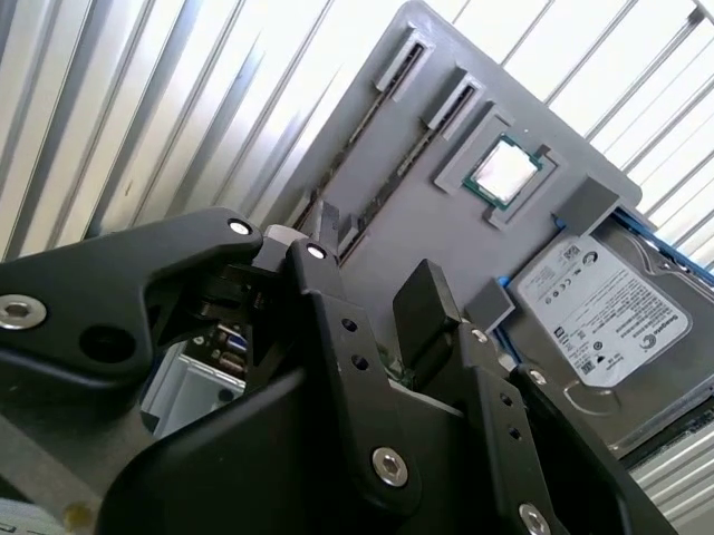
**What depth would a depth sensor at the camera report for the spot at <147, 33>, in cm? Number only.**
24.4

**Tell me how far it is between the spot at <580, 264> and the spot at <508, 425>. I need it in cm. Number only.**
21.8

**The spot at <508, 425> closer than 6 cm to the lens? Reply YES or NO.**
NO

